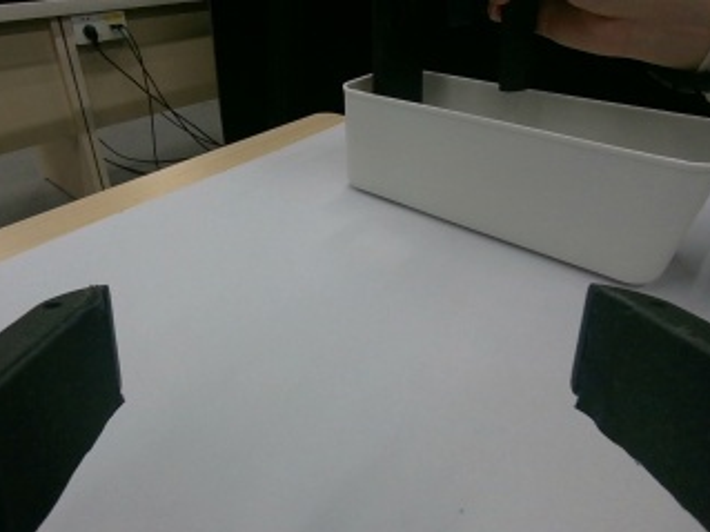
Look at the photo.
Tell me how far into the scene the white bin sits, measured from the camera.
about 347 millimeters
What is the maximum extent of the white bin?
about 257 millimeters
